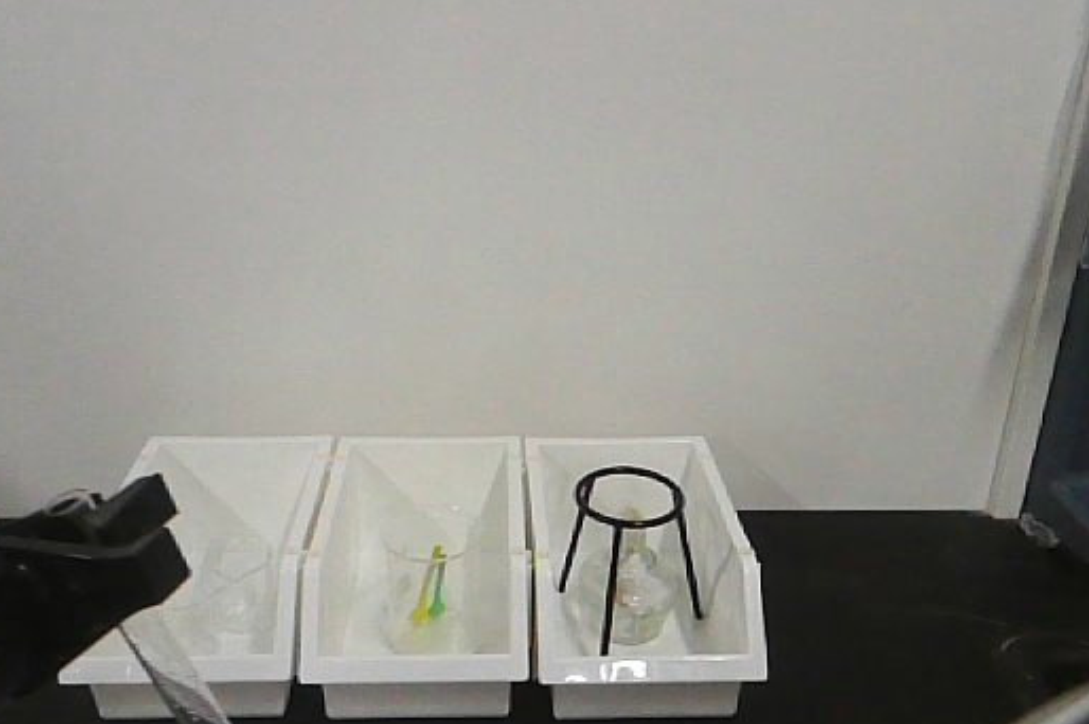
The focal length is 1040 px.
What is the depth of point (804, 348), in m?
0.923
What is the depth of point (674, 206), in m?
0.871
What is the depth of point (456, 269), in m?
0.893
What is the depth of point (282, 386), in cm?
92.9
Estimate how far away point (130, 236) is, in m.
0.875
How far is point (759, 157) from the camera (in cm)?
85.3
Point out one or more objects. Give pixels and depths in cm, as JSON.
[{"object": "glass beakers in left bin", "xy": [238, 555], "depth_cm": 90.3}, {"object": "glass beaker in middle bin", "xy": [412, 547], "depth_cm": 90.5}, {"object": "glass flask under tripod", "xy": [626, 595], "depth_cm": 81.4}, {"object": "yellow green plastic spoons", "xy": [431, 604], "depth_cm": 82.2}, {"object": "black metal tripod stand", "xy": [583, 490], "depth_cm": 88.5}]
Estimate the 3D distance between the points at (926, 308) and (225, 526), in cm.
64.3
